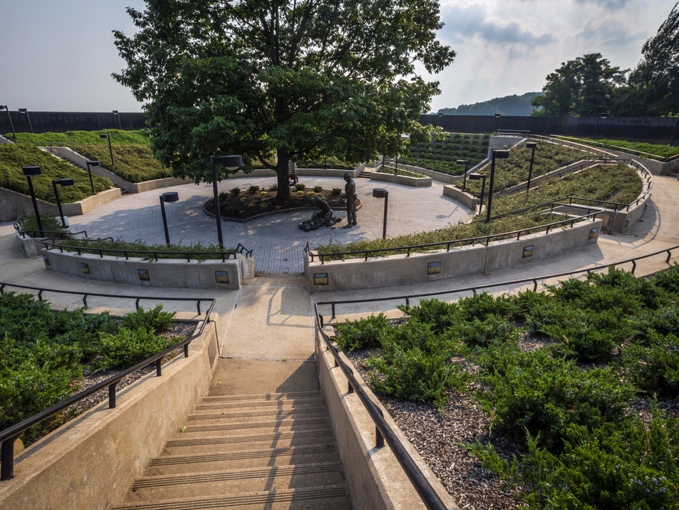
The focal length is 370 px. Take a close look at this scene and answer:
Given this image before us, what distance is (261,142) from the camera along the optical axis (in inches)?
696

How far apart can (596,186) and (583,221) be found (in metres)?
7.97

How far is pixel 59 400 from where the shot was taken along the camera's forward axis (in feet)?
13.2

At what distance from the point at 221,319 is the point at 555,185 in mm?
20918

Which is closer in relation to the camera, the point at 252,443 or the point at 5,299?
the point at 252,443

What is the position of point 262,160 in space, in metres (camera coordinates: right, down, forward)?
(-4.02, -4.93, 19.18)

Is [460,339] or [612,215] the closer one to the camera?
[460,339]

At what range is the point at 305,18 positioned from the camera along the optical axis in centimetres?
1773

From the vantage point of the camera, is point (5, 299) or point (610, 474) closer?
point (610, 474)

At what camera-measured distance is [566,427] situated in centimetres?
327

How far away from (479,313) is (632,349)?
8.00 feet

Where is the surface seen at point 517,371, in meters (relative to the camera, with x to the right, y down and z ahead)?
(1.94, 1.28, 4.03)

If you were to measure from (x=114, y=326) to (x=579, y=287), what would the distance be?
8.88 m

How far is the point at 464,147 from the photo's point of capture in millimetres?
36419

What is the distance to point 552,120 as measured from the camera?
40650 mm

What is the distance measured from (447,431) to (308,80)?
1511cm

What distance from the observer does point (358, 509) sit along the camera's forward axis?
3559mm

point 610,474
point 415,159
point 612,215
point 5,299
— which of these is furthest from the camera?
point 415,159

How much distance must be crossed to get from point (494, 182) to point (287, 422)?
2594cm

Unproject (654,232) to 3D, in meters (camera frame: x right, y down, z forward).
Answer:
(12.95, -0.94, 15.18)

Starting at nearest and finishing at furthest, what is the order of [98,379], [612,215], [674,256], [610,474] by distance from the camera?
1. [610,474]
2. [98,379]
3. [674,256]
4. [612,215]

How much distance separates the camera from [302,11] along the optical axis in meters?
18.0

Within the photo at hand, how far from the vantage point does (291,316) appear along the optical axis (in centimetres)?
956
